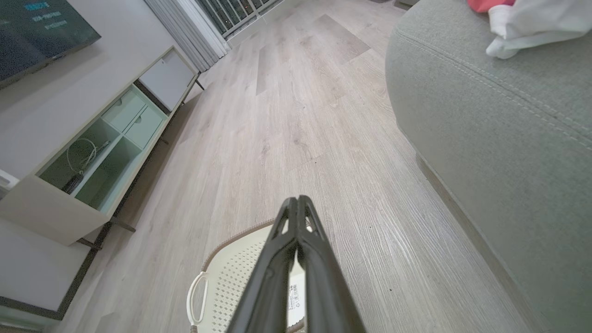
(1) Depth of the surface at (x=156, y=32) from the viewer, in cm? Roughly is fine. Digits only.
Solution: 272
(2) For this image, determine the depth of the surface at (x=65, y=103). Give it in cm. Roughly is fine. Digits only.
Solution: 133
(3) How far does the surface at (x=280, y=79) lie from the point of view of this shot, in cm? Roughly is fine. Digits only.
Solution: 160
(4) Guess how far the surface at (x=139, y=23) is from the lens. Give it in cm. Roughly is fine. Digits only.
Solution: 250
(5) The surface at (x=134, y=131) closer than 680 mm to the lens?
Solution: Nope
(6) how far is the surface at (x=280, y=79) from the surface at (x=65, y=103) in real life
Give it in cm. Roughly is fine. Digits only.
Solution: 132
